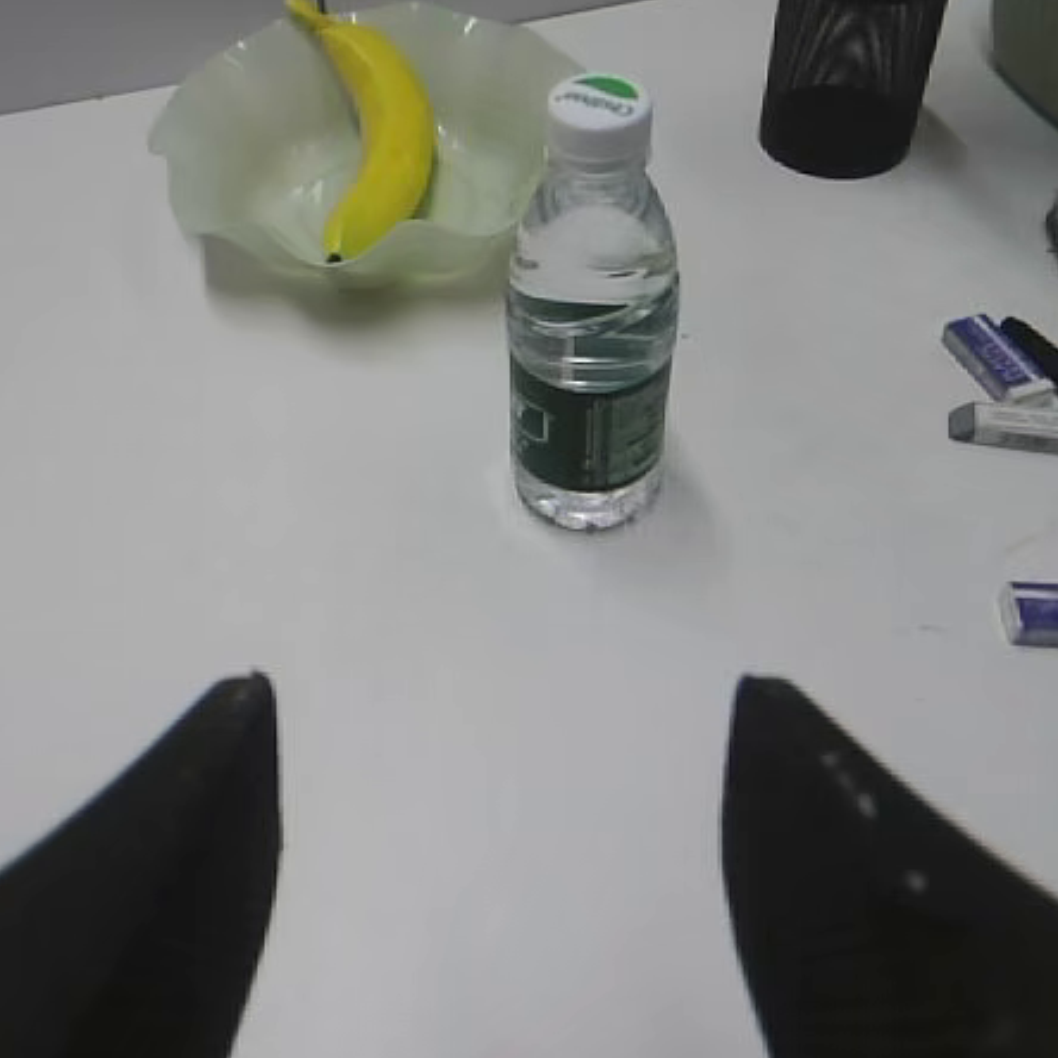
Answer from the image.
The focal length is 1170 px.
[request] If every pixel's y is replaced by the image height minus y, which side of the banana does the bottle located at column 592, row 308 land on, left or right?
[a] right
[b] left
[reply] a
[request] Which horizontal direction in the camera image points from the bottle located at column 592, row 308 toward the banana: right or left?
[a] right
[b] left
[reply] b
[request] Turn the image a quarter turn counterclockwise. Which of the bottle located at column 592, row 308 or the banana would then be further left?
[a] the bottle
[b] the banana
[reply] b
[request] Sweeping upward from the bottom border of the picture, would the banana be reached before the bottle located at column 592, row 308?
[a] yes
[b] no
[reply] b
